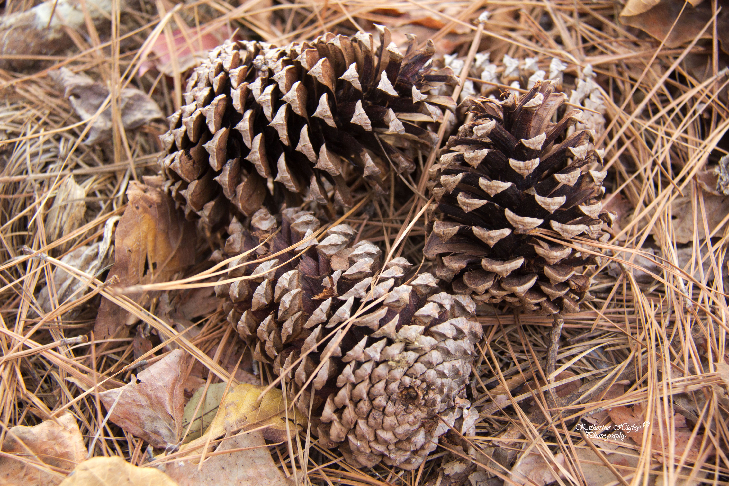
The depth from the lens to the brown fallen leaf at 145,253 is 227 mm.
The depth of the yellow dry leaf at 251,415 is 195 mm.
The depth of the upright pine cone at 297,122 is 210 mm.
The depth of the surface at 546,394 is 203 mm.
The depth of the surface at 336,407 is 179 mm.
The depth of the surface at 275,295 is 188 mm.
